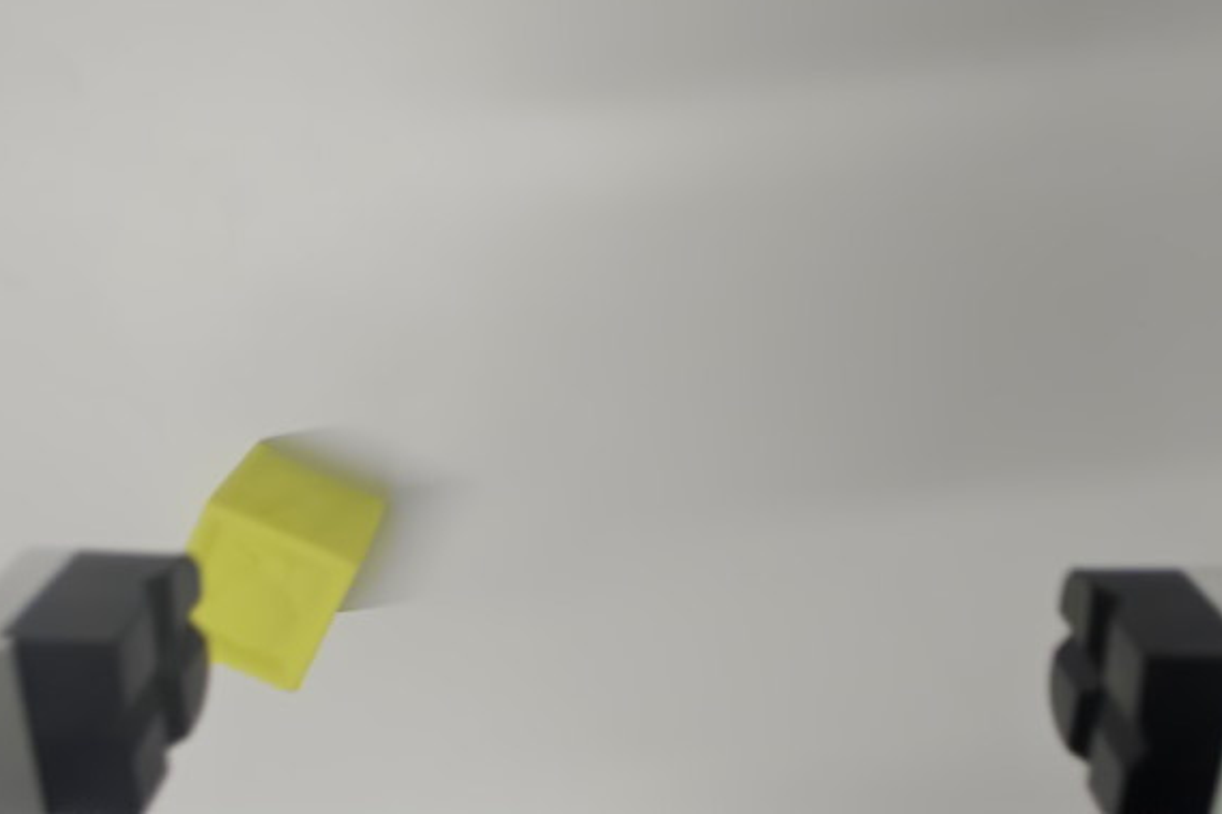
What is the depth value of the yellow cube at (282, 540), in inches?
14.4 in

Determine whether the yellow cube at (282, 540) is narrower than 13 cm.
yes

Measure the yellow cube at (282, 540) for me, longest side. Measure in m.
0.076 m

